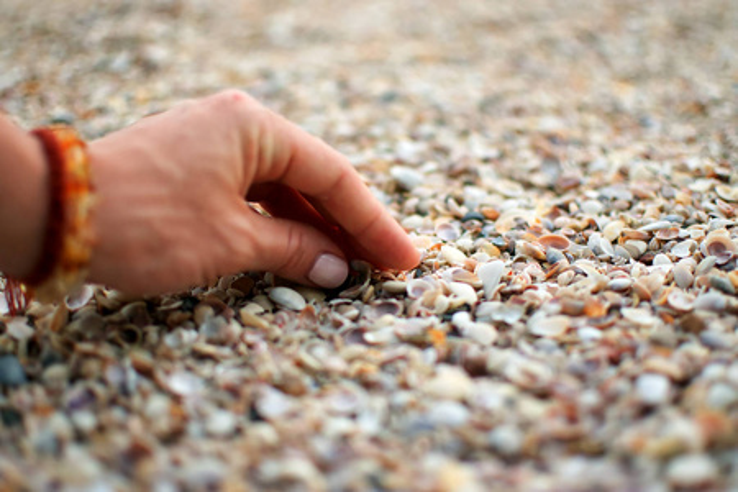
Looking through the camera, the small white shell located at <548, 325> is about three hundred sixty millimetres away.
Taking its longest dimension, the small white shell located at <548, 325> measures about sixteen millimetres.
